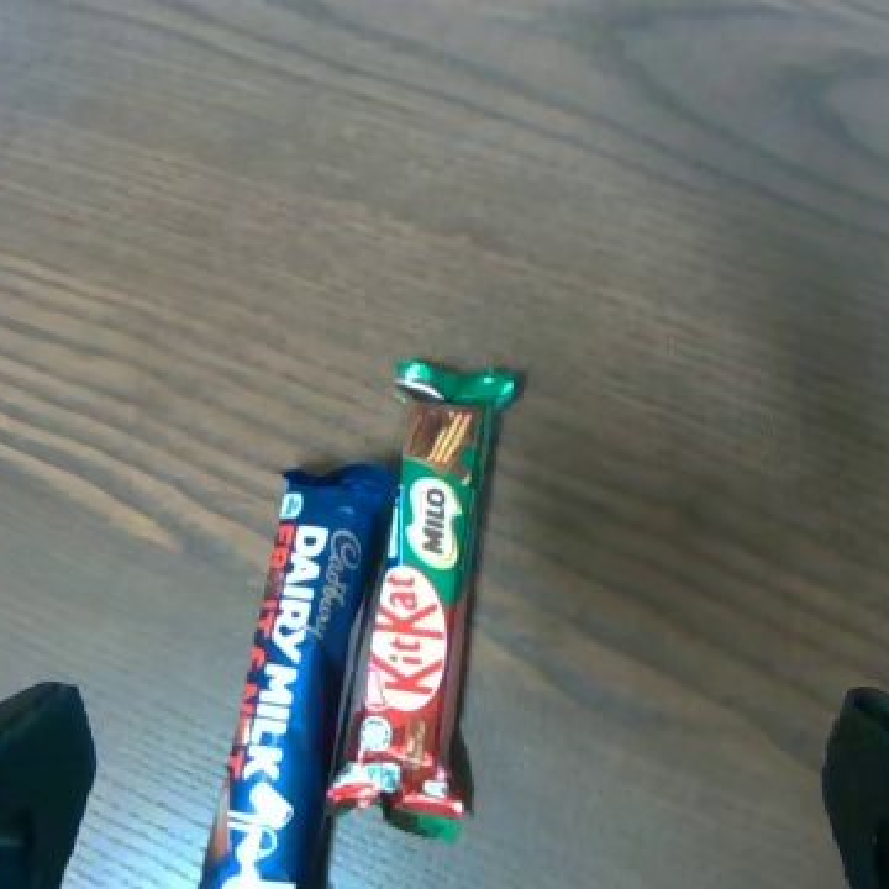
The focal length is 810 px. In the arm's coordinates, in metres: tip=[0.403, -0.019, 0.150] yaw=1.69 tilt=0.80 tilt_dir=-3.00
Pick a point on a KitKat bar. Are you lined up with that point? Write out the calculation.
KitKat bar: pixel (391, 774)
Where the gripper would land if it went straight down: (461, 728)
Error right in the picture ≈ -0.020 m
Error up in the picture ≈ -0.013 m
Picture right, in the arm's axes = (cos(yaw), sin(yaw)) = (cos(1.69), sin(1.69)) = (-0.119, 0.993)
Picture up, in the arm's axes = (-sin(yaw), cos(yaw)) = (-0.993, -0.119)
Move = error right × picture right + error up × picture up = -0.020 × (-0.119, 0.993) + (-0.013) × (-0.993, -0.119) = (0.015, -0.018) m
Target = tip + move = (0.403, -0.019) + (0.015, -0.018) = (0.418, -0.037) m
Length of the move = √(0.015² + (-0.018)²) = 0.023 m
Lined up (within 0.02 m)? 0.023 ≥ 0.02, so no
